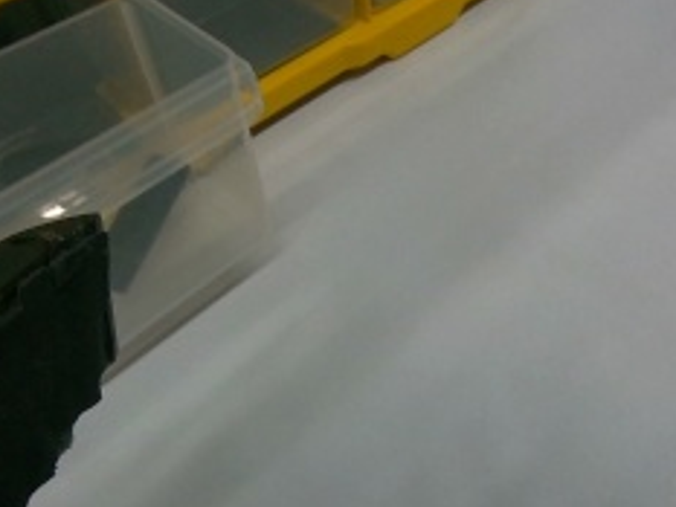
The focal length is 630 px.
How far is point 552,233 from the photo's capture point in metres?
0.257

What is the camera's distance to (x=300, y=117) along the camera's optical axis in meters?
0.316

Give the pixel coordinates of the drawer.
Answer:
[24, 160]

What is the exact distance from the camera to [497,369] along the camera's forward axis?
222 mm

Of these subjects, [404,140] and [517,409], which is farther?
[404,140]

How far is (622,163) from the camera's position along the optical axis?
0.911 feet

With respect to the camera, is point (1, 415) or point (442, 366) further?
point (442, 366)

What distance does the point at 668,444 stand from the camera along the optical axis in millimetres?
201

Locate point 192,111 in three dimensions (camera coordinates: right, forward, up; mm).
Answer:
(-39, 169, 38)

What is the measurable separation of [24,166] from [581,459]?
21.9 centimetres

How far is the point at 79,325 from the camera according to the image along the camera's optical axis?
0.266 ft

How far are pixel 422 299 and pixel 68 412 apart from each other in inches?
6.93

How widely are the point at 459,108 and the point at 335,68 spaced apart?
6.7cm

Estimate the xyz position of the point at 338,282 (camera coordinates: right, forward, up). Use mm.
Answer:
(0, 251, -11)

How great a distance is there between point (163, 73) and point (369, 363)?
0.417 feet

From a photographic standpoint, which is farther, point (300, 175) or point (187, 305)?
point (300, 175)

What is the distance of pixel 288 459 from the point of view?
0.209 m

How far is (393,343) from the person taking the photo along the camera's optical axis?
232mm
